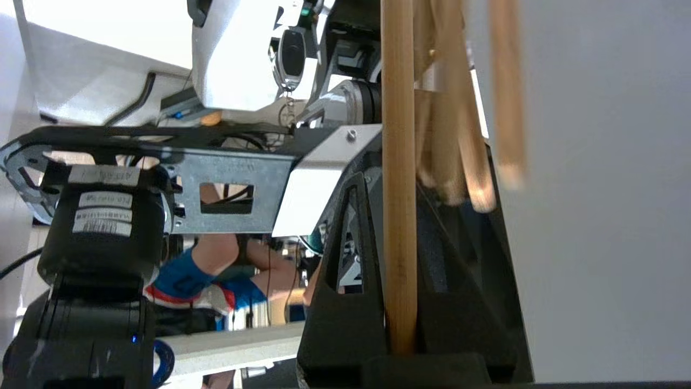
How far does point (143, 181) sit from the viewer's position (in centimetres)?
30.1

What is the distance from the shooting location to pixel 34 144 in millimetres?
269

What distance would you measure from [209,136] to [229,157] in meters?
0.027

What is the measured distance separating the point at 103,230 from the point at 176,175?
0.074 metres

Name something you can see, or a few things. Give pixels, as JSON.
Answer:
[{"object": "chopstick", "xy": [398, 216]}]

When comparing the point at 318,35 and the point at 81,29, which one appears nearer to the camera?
the point at 318,35

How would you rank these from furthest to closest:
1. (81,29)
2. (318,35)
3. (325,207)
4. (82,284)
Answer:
(81,29)
(318,35)
(325,207)
(82,284)

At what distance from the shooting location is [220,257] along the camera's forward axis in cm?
124.5

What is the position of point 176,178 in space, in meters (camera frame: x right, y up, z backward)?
(-0.154, 0.019, -0.322)

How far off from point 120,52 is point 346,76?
2.535ft

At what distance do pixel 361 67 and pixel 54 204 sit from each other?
47.8 cm

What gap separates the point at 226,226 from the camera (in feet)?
1.296

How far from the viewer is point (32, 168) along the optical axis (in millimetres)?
283

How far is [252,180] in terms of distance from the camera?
0.340 meters

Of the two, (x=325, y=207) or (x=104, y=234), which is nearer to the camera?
(x=104, y=234)

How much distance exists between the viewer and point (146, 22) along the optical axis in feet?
2.946

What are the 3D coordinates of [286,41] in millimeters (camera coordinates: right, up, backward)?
(-58, 160, -356)

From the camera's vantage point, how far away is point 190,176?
323mm
